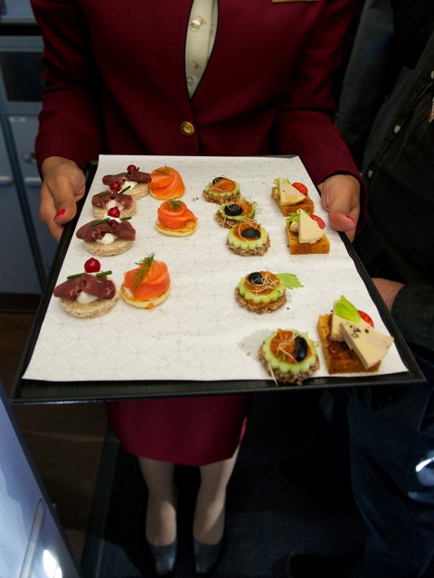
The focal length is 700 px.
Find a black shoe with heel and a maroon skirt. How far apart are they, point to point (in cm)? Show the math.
Black shoe with heel: pixel (206, 555), depth ≈ 219.5 cm
Maroon skirt: pixel (181, 427), depth ≈ 193.9 cm
Offset across the image ≈ 45.5 cm
Depth offset = 219.5 - 193.9 = 25.6 cm
Total distance = √(offset across the image² + depth offset²) = √(45.5² + 25.6²) = 52.2 cm
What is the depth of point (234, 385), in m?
1.544
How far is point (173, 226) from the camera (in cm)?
187.2
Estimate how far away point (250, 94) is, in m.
1.880
